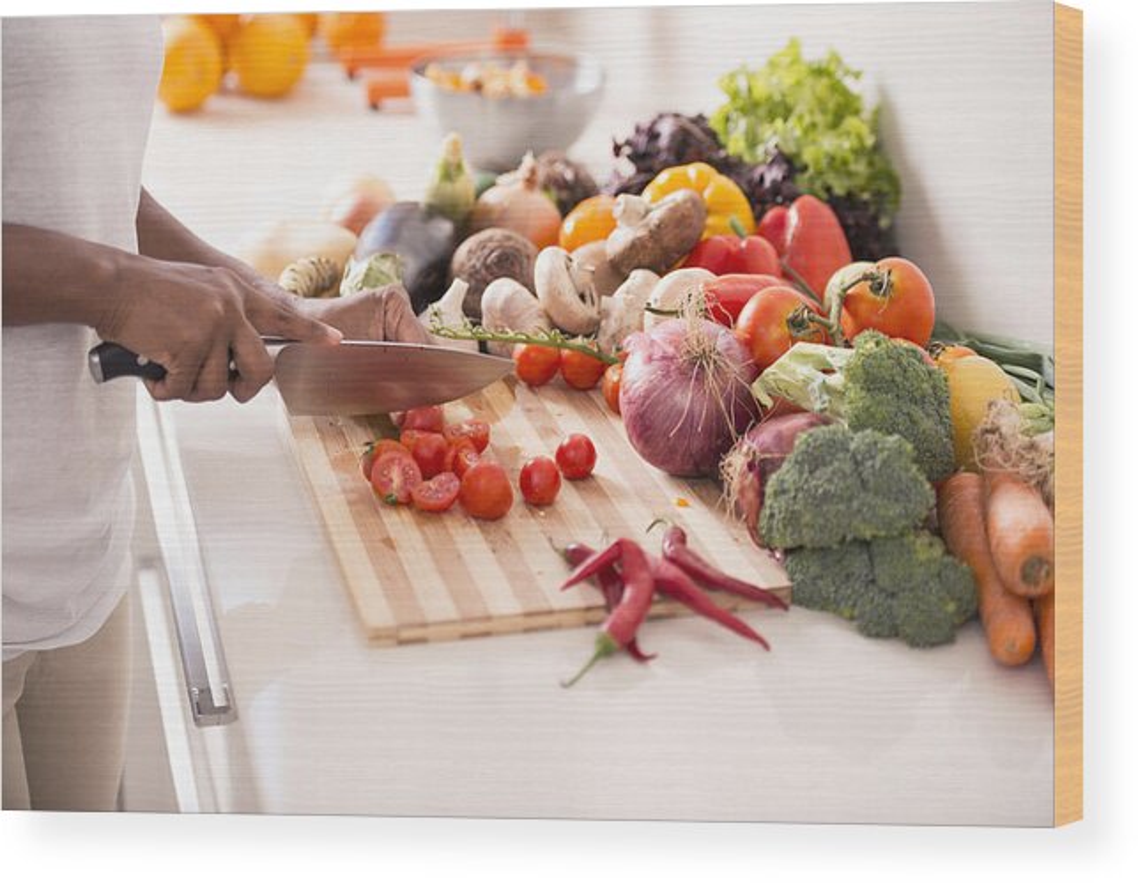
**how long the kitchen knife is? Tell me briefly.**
around 33 cm

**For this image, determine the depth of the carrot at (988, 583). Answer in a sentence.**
I'd say 161 cm.

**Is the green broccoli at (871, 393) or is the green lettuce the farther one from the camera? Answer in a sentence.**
The green lettuce is more distant.

